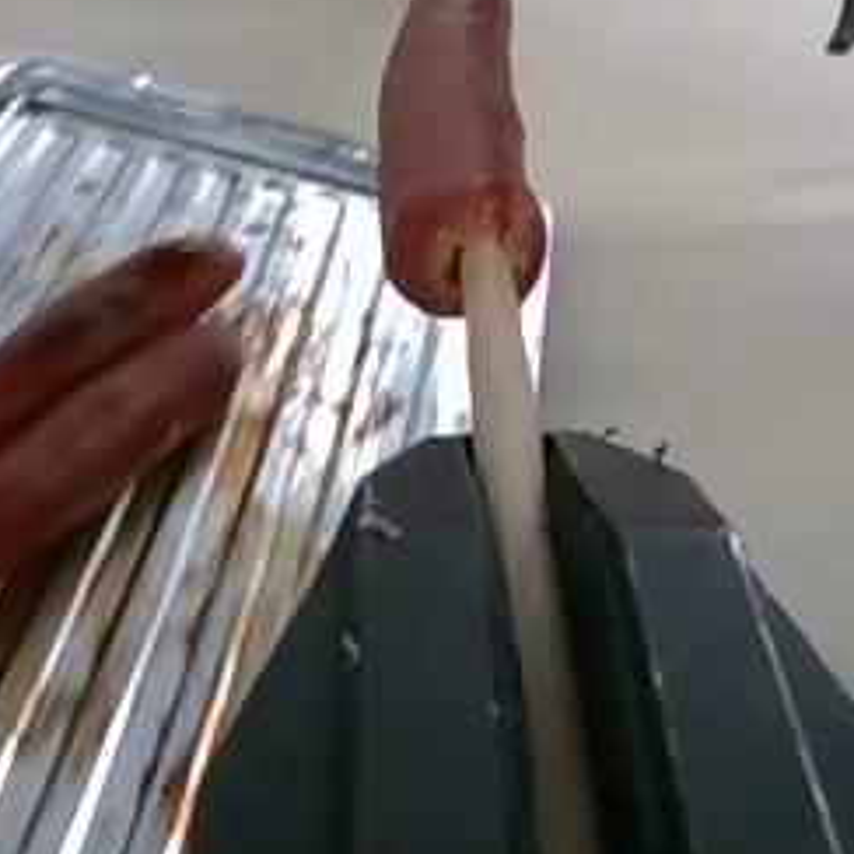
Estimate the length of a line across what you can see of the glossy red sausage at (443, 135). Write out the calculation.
Real span ~ 1.5 cm
Edge pixels: (378, 140), (524, 129)
Span in pixels = sqrt((524 - 378)**2 + (140 - 129)**2) = 146 px
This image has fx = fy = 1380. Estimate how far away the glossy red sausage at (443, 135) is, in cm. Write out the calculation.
Depth = focal length * real span / span in pixels = 1380 * 1.5 / 146 = 14.2 cm
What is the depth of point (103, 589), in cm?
20.9
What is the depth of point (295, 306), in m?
0.28
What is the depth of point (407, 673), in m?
0.07
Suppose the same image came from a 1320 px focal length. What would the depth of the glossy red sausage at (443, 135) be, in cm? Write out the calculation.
Depth = focal length * real span / span in pixels = 1320 * 1.5 / 146 = 13.6 cm
